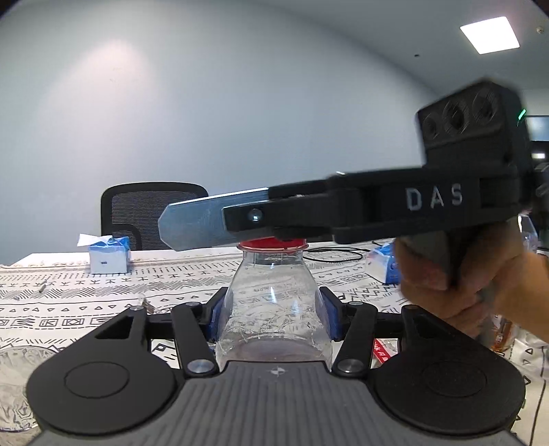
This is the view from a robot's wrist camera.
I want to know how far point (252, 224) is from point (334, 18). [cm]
267.7 cm
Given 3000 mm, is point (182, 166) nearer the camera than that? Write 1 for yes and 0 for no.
1
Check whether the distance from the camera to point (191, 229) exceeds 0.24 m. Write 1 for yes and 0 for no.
0
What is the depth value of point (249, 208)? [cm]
9.1 cm
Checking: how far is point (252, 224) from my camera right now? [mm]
93 mm
